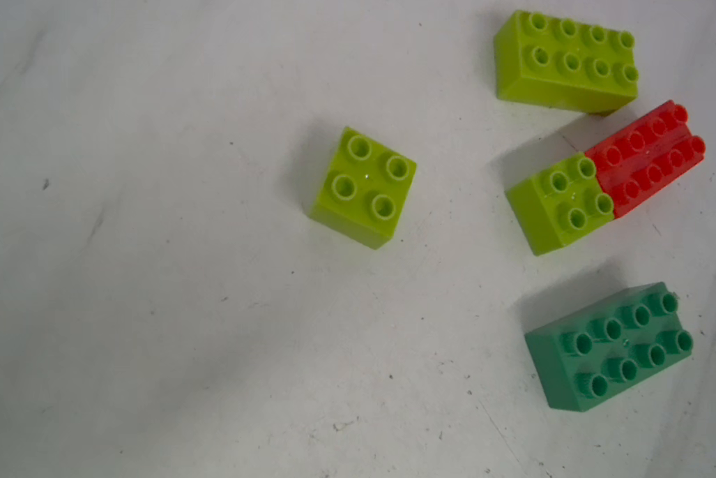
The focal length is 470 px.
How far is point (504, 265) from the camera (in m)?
0.203
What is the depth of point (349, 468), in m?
0.171
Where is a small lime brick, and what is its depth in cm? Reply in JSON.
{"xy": [560, 201], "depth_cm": 19.9}
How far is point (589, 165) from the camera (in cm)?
20.1
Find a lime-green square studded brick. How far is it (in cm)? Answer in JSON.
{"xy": [364, 192], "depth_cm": 17.7}
